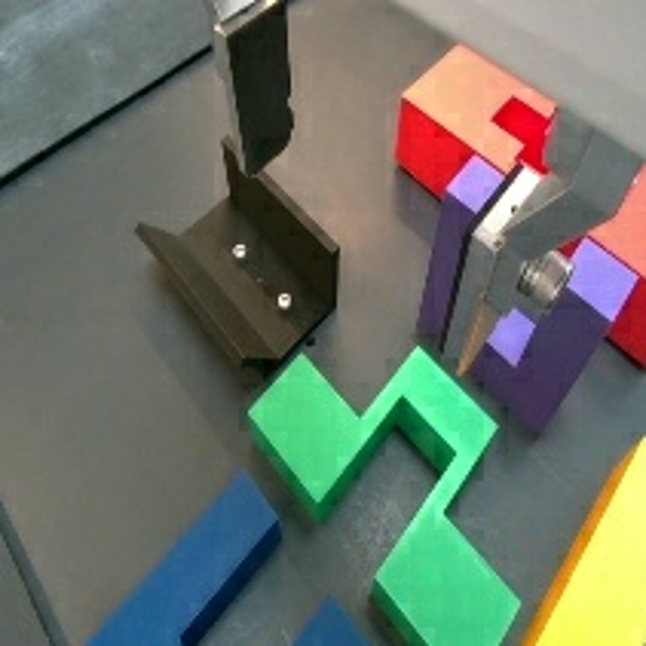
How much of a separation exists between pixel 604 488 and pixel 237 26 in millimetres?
287

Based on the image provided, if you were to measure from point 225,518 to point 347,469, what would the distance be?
0.233ft

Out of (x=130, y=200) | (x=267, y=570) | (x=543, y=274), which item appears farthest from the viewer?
(x=130, y=200)

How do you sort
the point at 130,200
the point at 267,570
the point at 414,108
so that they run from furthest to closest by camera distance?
the point at 130,200 > the point at 414,108 > the point at 267,570

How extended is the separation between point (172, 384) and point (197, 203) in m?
0.13

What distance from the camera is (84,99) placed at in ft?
1.44

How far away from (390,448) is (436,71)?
235 mm

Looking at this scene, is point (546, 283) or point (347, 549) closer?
point (546, 283)

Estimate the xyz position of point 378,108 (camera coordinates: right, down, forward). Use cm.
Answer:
(5.3, -15.3, 45.5)

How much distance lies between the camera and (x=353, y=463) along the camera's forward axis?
10.92 inches

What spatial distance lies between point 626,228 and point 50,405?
39.3 cm

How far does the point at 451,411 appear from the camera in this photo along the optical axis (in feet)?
0.93

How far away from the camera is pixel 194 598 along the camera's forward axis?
0.24 m

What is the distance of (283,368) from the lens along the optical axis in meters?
0.33

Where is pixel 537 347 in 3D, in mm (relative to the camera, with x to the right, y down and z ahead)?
(122, 11, 269)

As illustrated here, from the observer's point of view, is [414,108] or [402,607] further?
[414,108]

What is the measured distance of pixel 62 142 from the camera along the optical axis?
17.20 inches

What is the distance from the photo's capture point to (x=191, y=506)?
289 mm

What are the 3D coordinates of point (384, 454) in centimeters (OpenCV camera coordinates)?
(3.9, 6.3, 30.2)

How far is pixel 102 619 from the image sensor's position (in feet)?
0.86

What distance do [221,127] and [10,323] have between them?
21.4 cm

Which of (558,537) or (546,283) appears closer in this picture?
(546,283)

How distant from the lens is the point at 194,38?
0.48 meters
